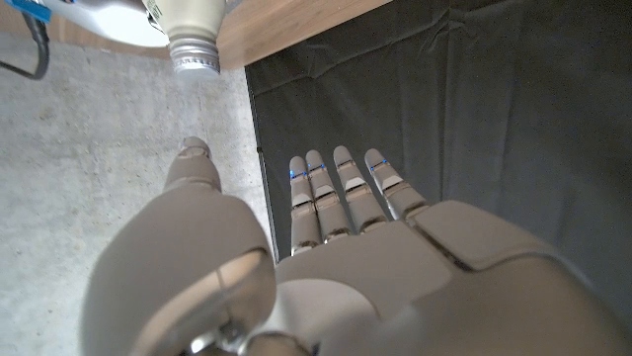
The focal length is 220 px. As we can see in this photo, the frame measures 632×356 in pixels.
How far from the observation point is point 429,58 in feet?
1.524

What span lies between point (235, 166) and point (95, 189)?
0.472 meters

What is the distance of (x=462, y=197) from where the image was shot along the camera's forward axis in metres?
0.469

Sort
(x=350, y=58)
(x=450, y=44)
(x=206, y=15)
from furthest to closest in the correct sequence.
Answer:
(x=350, y=58) > (x=450, y=44) > (x=206, y=15)

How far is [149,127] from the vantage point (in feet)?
2.630

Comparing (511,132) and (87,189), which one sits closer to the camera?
(511,132)

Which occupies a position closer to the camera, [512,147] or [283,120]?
[512,147]

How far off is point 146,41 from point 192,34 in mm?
107

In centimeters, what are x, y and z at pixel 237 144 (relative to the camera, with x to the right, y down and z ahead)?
(-34.1, -16.6, 101.5)

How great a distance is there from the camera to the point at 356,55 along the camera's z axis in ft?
1.907

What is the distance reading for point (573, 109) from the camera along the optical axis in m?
0.340

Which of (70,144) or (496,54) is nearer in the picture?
(496,54)

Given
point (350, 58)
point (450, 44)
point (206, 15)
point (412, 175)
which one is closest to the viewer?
point (206, 15)

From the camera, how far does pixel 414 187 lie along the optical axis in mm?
538

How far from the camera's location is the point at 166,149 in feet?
2.754

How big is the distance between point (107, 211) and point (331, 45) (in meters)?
0.869

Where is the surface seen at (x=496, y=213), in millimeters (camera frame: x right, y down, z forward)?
(365, 53, 434)

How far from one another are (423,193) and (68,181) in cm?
101.9

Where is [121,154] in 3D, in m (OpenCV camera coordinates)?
(-0.649, -0.092, 0.753)

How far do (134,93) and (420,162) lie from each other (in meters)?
0.942

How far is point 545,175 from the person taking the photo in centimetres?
37.5

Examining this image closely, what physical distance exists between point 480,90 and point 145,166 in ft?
3.289

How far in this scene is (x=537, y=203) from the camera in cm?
38.8
